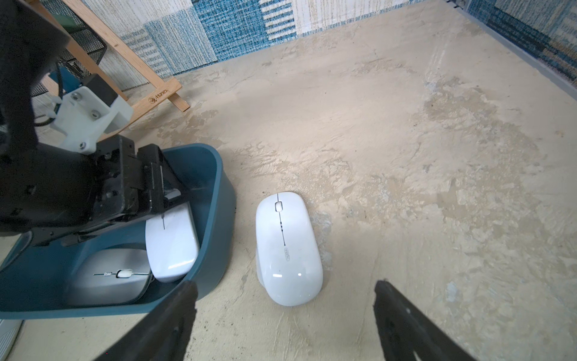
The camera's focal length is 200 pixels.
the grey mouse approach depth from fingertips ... 88 mm.
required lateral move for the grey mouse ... Left.
